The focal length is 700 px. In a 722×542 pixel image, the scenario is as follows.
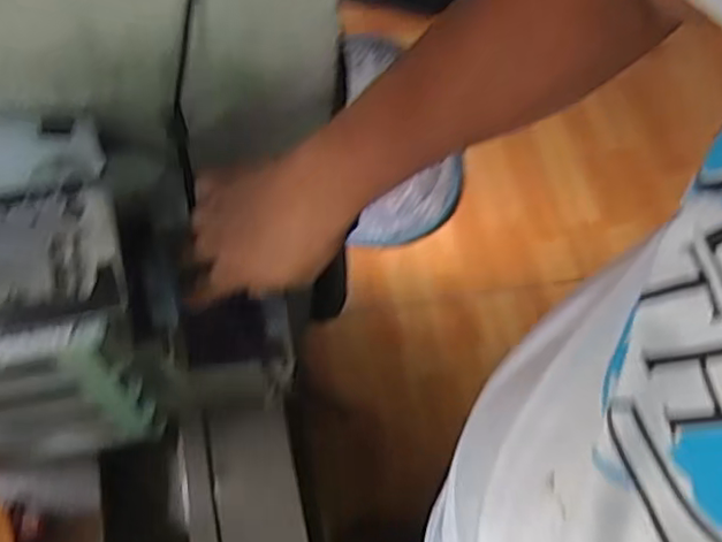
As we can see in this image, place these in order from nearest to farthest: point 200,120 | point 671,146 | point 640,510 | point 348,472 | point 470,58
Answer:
point 640,510 → point 470,58 → point 200,120 → point 348,472 → point 671,146

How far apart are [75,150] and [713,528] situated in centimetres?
39.8

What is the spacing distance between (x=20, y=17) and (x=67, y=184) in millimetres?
112

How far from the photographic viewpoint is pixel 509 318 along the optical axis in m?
1.297

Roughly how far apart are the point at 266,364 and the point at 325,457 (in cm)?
63.9

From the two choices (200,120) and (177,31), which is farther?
(200,120)

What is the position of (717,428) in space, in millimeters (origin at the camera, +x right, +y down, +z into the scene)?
(120, 54, 252)

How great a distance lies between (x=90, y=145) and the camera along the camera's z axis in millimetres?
446

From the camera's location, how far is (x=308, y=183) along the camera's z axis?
1.355 feet

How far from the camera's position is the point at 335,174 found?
409mm

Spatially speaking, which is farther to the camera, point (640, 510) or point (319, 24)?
point (319, 24)

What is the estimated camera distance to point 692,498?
0.829 ft

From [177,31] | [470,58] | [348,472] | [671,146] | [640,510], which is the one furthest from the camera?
[671,146]

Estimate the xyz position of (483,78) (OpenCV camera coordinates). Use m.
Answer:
(0.063, -0.101, 0.384)

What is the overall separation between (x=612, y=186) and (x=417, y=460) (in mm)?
637

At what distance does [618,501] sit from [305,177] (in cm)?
23.8

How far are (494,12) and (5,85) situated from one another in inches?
11.61

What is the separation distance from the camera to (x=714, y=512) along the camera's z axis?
0.247 m

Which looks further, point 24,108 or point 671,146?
point 671,146

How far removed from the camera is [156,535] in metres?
0.633

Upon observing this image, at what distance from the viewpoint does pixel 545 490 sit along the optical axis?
0.984 feet

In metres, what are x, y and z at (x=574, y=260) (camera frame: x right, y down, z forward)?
(0.419, -0.019, 1.461)

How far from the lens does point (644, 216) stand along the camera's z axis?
1.430 metres
